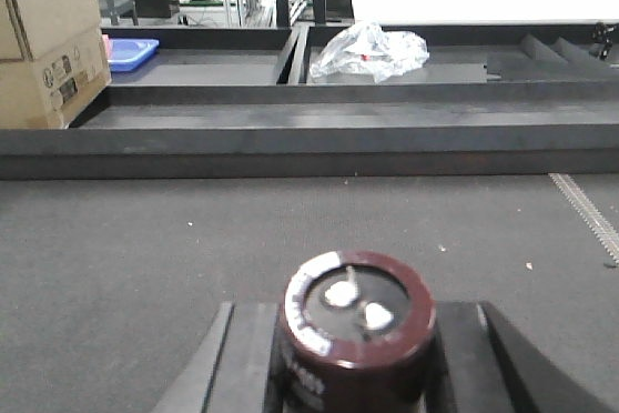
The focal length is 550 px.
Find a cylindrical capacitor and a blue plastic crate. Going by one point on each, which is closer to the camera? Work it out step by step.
Cylindrical capacitor: at (356, 321), depth ≈ 10.1 cm
Blue plastic crate: at (129, 52), depth ≈ 159.0 cm
Comparison: 10.1 < 159.0
Closer to the camera: cylindrical capacitor
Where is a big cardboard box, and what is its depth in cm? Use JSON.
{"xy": [52, 54], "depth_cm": 78.3}
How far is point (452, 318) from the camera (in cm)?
10.4
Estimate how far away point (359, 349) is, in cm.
9.6
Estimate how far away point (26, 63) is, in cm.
72.9
